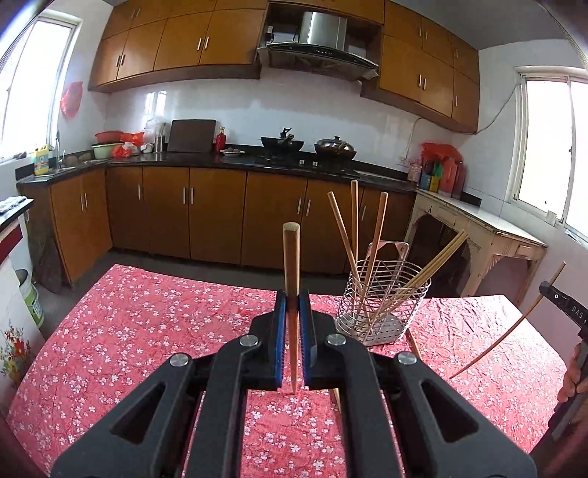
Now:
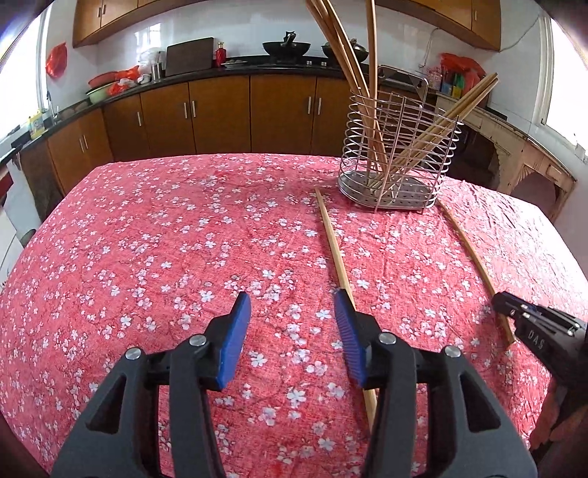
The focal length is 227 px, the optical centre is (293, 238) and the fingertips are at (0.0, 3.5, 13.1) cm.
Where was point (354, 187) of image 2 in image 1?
[345, 330]
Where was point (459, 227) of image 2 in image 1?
[420, 350]
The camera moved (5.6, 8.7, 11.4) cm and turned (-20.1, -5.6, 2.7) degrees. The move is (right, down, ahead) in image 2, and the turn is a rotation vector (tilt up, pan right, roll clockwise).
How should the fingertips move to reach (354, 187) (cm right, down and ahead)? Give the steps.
Match in image 1: (345, 330)
Lens distortion: too large to triangulate
Depth by eye ≈ 27.8 cm
Right of the camera ≈ 7.7 cm
Down from the camera ≈ -6.6 cm
From the fingertips = (right, down, depth) - fingertips = (7.7, -6.6, 27.8) - (0.0, 3.5, 13.1) = (7.7, -10.1, 14.7) cm
Between the fingers? no
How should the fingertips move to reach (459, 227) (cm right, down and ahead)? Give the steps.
Match in image 1: (420, 350)
Lens distortion: too large to triangulate
Depth by eye ≈ 24.9 cm
Right of the camera ≈ 22.6 cm
Down from the camera ≈ -1.6 cm
From the fingertips = (right, down, depth) - fingertips = (22.6, -1.6, 24.9) - (0.0, 3.5, 13.1) = (22.6, -5.1, 11.8) cm
Between the fingers? no
